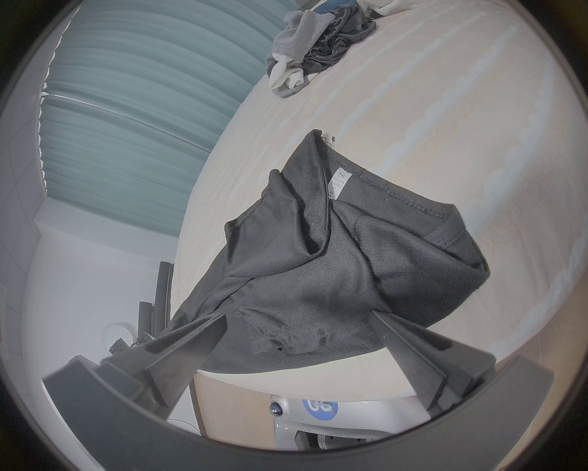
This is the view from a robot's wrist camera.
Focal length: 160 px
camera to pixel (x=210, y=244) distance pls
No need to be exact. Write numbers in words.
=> Thirty-eight centimetres.
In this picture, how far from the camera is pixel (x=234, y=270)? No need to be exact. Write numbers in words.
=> Twenty centimetres.
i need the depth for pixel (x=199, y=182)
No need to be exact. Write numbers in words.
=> One hundred five centimetres.
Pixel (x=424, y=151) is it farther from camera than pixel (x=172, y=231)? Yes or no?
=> No.
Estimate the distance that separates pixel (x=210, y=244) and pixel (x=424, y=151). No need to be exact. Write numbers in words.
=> Forty-four centimetres.
